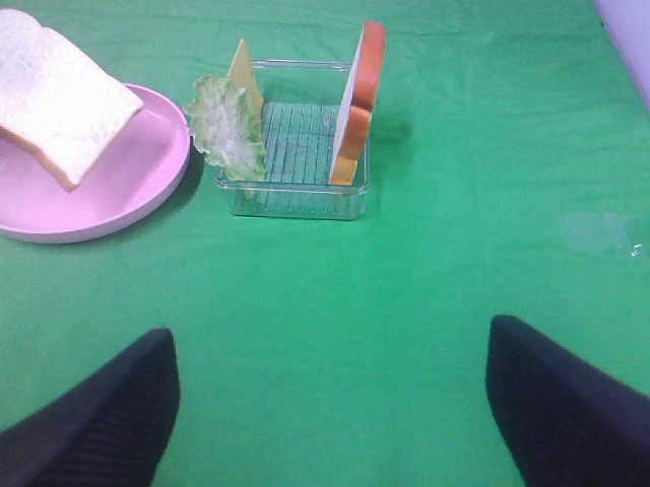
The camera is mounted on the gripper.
Q1. Which side edge of the frame is the round pink plate near (x=138, y=171) closest to: right or left?
A1. Left.

Q2. If the image were cropped to keep only x < width / 2, would the bread slice near (x=64, y=109) be cut out?
A2. No.

